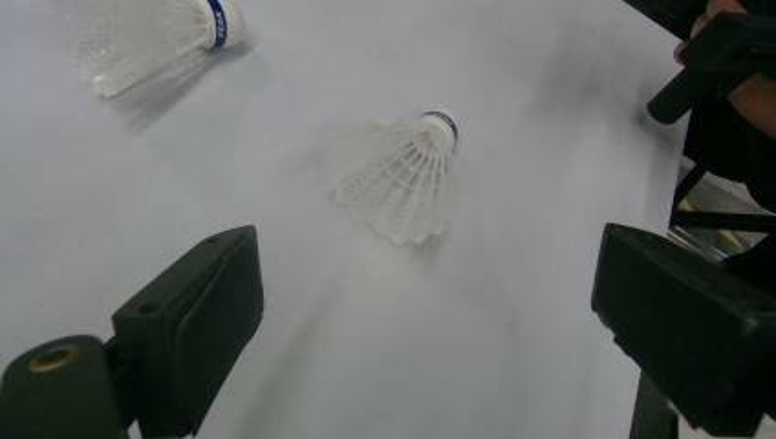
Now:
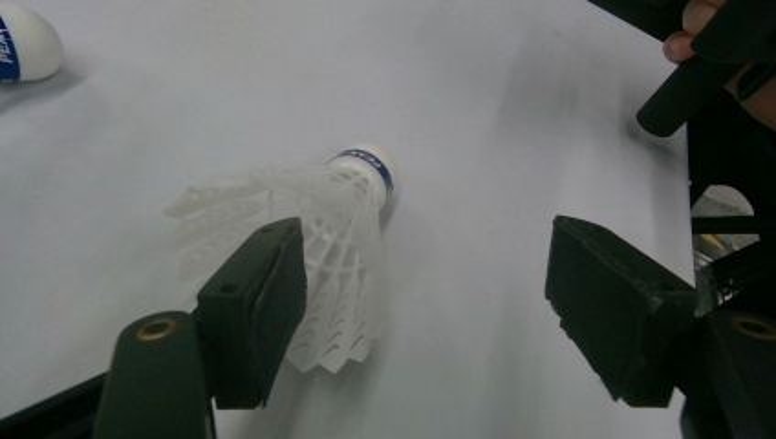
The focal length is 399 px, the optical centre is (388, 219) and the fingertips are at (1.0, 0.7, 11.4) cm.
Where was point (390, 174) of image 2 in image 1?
[457, 130]
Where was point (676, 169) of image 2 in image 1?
[671, 153]
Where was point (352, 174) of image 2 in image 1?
[435, 128]
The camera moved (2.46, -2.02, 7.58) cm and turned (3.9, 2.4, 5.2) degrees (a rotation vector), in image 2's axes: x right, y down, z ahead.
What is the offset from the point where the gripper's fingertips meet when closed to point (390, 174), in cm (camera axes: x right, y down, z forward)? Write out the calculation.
Same point in image 1: (457, 130)
Lens distortion: small
Without the rotation = (457, 130) rotated by (-3.9, -2.4, -5.2) degrees = (432, 154)
Disparity in x = 432 - 390 = 42 px
Pixels from centre = 432 - 388 = 44 px
Depth = (focal length · move right - pixels from centre · move ahead) / disparity = (399 · 2.46 - 44 · 7.58) / 42 = (981.54 - 333.52) / 42 = 648.02 / 42 = 15.4 cm
Right of the camera = (x - centre x) · depth / focal length = (390 - 388) · 15.4 / 399 = 0.1 cm
Down from the camera = (y - centre y) · depth / focal length = (174 - 219) · 15.4 / 399 = -1.7 cm
Offset = (right, down, depth) - fingertips = (0.1, -1.7, 15.4) - (1.0, 0.7, 11.4) = (-0.9, -2.4, 4.0) cm
Is that point where the fingertips would close? no
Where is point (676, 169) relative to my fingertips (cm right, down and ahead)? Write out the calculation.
Same point in image 1: (671, 153)
Lens distortion: small
Without the rotation = (671, 153) rotated by (-3.9, -2.4, -5.2) degrees = (638, 158)
Disparity in x = 638 - 676 = -38 px
Pixels from centre = 638 - 388 = 250 px
Depth = (focal length · move right - pixels from centre · move ahead) / disparity = (399 · 2.46 - 250 · 7.58) / (-38) = (981.54 - 1895) / (-38) = -913.46 / (-38) = 24.0 cm
Right of the camera ≈ 17.6 cm
Down from the camera ≈ -3.1 cm
Offset = (right, down, depth) - fingertips = (17.6, -3.1, 24.0) - (1.0, 0.7, 11.4) = (16.6, -3.8, 12.6) cm
Is that point where the fingertips would close? no
